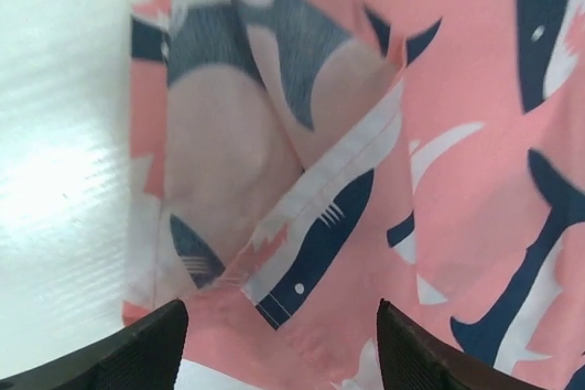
**What's the lateral misalignment of the cloth seen at (434, 153) relative to the jaws?
(1) 6.4 cm right
(2) 6.4 cm left**
(1)

**Depth reading at the cloth seen at (434, 153)?
(1) 8.4 cm
(2) 18.3 cm**
(2)

